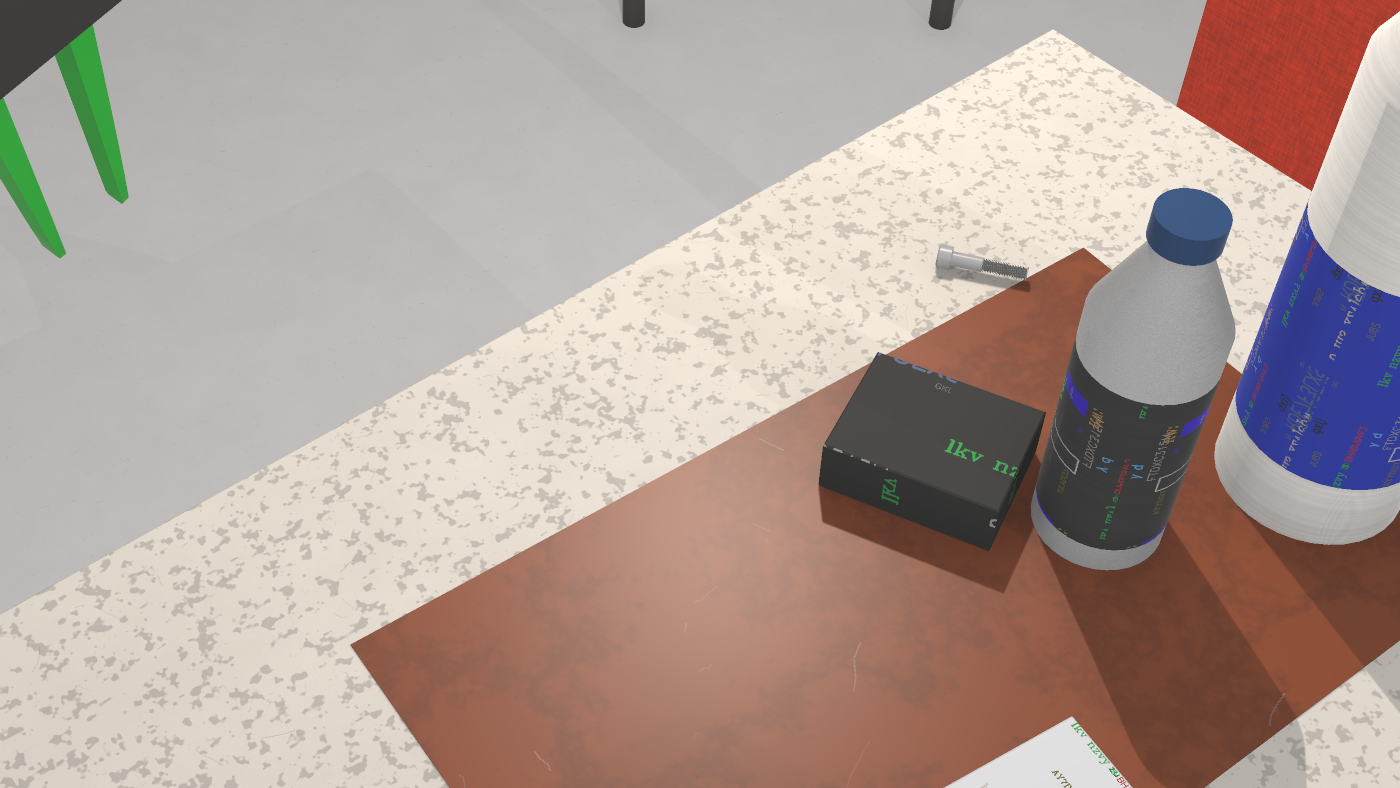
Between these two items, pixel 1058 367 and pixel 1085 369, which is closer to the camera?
pixel 1085 369

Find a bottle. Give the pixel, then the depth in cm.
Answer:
[1138,389], 68.1 cm

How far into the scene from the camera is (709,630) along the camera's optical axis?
0.74 meters

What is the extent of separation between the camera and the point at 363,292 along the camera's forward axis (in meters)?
1.78

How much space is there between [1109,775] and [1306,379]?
241mm

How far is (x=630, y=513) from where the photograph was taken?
784mm

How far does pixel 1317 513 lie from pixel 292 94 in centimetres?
149.6

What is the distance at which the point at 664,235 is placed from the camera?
1.85 metres

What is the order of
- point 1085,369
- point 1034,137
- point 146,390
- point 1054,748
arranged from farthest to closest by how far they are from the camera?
point 146,390 → point 1034,137 → point 1085,369 → point 1054,748

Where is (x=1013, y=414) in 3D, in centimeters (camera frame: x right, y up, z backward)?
(14.5, -0.9, -79.0)

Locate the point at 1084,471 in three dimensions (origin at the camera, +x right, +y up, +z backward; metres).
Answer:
(0.164, -0.033, -0.729)

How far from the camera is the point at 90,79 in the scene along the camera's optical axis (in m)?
0.57

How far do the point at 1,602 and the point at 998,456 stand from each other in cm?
106.3

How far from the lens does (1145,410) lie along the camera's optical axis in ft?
2.26

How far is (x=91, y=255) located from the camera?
1.80m

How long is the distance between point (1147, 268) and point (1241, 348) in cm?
22.7

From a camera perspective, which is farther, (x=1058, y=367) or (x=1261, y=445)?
(x=1058, y=367)

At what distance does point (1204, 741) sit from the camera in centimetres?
71.0
